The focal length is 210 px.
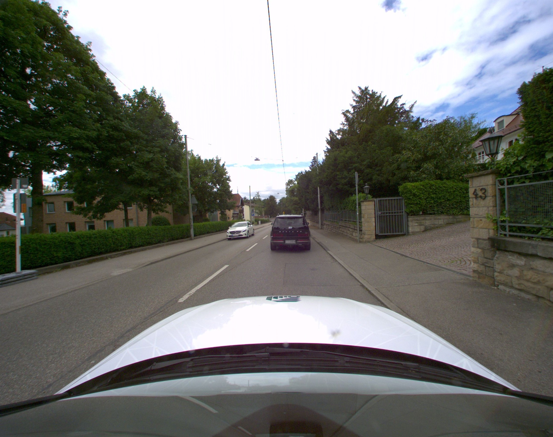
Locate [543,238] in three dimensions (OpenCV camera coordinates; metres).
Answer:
(3.93, 0.32, 3.08)

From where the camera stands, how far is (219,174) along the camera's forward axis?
28723 mm

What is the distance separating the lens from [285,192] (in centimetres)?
5971

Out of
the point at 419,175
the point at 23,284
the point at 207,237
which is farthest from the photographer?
the point at 207,237

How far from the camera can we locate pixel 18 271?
22.5ft

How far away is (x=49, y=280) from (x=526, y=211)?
38.7ft

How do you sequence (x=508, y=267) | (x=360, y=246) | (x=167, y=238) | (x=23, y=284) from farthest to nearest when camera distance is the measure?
1. (x=167, y=238)
2. (x=360, y=246)
3. (x=23, y=284)
4. (x=508, y=267)

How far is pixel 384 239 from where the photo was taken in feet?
33.2

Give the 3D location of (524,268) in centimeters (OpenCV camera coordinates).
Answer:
(377, 78, 319)

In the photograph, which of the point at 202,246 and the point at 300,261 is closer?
the point at 300,261

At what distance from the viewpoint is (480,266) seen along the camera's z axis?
13.2 ft

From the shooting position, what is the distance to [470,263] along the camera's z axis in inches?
166

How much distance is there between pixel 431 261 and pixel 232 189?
27692 millimetres

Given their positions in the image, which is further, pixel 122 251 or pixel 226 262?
pixel 122 251

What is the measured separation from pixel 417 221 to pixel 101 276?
42.4ft

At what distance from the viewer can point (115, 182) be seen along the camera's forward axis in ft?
45.3

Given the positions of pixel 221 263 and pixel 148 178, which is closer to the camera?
pixel 221 263

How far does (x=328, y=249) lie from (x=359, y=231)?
2.51m

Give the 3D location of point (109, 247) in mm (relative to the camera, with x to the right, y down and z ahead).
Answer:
(-8483, 1474, 10252)

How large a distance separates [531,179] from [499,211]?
64cm

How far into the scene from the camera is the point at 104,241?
9.92 m

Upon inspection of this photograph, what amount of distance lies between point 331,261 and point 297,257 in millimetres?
1475

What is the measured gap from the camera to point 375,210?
1031 centimetres
